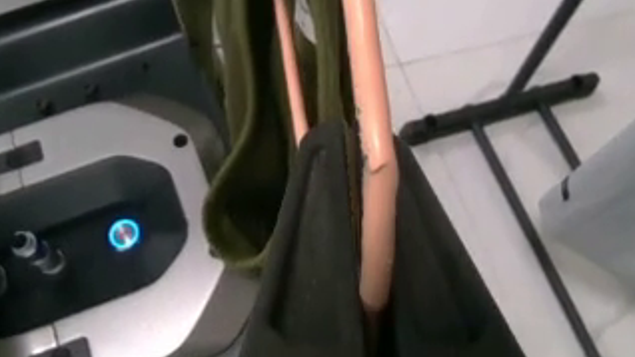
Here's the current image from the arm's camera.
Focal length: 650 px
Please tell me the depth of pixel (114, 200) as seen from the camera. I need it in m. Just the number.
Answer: 0.323
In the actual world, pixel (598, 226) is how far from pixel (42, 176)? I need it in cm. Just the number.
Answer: 69.0
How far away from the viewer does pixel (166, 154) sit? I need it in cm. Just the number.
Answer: 31.9
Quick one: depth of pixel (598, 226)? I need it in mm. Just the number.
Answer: 807
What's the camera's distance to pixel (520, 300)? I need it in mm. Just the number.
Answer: 1068
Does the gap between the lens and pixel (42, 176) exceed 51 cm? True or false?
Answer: false
